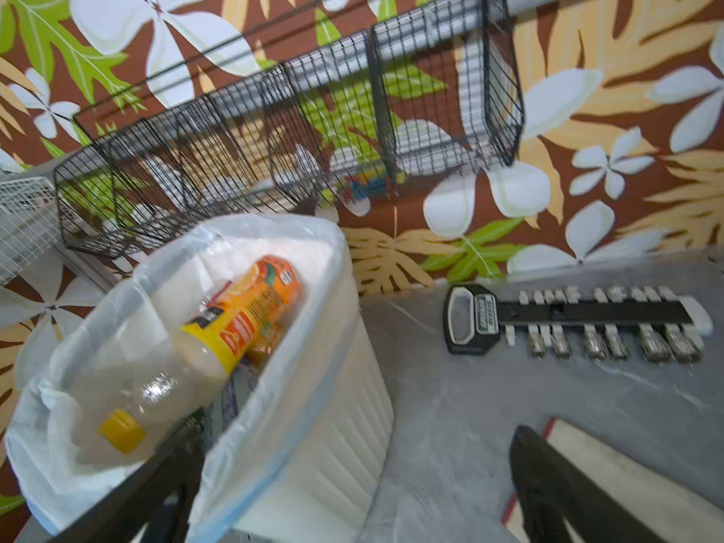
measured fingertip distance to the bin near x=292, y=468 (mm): 151
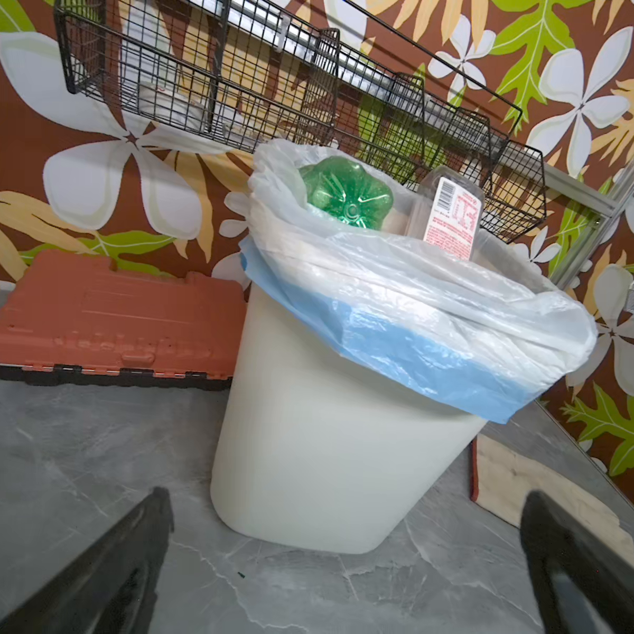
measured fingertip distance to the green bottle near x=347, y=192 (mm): 164
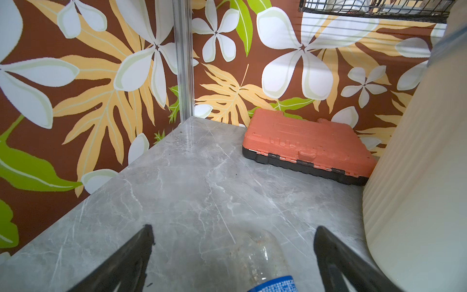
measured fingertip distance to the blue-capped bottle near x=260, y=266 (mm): 147
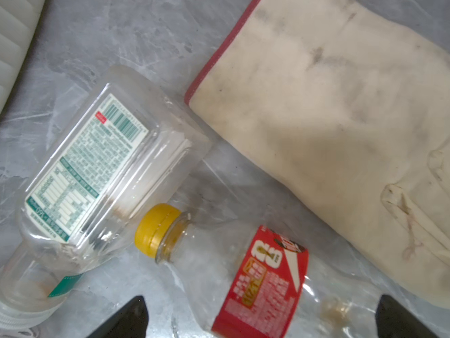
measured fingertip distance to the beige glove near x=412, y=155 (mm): 132
